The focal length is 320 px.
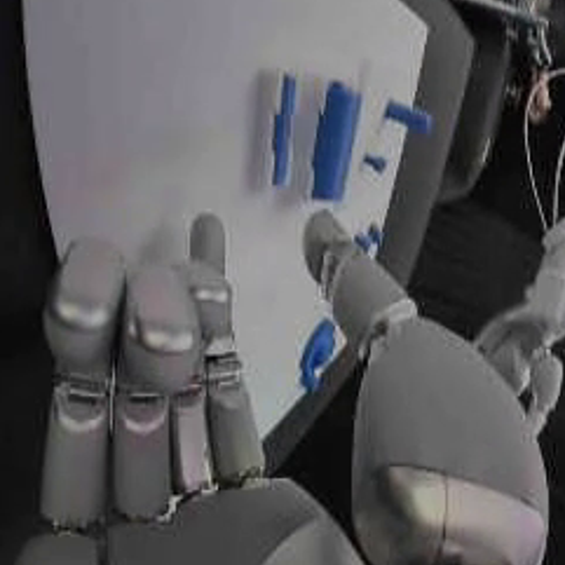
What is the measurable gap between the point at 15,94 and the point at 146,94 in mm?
48

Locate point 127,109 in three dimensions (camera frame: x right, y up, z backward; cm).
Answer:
(-5.7, 5.2, -10.2)

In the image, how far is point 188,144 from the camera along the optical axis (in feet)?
0.427

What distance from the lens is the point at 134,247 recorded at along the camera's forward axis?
128 mm

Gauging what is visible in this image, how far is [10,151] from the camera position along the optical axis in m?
0.077

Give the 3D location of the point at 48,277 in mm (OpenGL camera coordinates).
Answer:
(-94, 2, -104)

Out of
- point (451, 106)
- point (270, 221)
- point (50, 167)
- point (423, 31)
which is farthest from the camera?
point (451, 106)

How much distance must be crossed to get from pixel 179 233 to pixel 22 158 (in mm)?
76

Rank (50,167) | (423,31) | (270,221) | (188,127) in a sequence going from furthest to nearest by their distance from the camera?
1. (423,31)
2. (270,221)
3. (188,127)
4. (50,167)

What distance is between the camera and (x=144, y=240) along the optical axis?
5.15 inches

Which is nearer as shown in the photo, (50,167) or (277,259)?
(50,167)

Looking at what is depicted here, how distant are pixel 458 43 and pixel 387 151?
0.966 ft

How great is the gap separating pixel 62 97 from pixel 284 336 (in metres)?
0.240

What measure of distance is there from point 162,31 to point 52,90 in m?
0.044

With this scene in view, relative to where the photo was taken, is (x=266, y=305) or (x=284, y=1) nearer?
(x=284, y=1)

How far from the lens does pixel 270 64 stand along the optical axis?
14.7 cm

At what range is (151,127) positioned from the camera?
11.2 cm

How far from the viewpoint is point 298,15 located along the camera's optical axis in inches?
5.78

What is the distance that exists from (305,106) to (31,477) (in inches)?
9.17

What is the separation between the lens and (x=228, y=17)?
0.117 meters

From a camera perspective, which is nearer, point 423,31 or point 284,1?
point 284,1

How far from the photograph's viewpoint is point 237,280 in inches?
7.79

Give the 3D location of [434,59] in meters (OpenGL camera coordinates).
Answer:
(0.204, 0.239, -0.356)
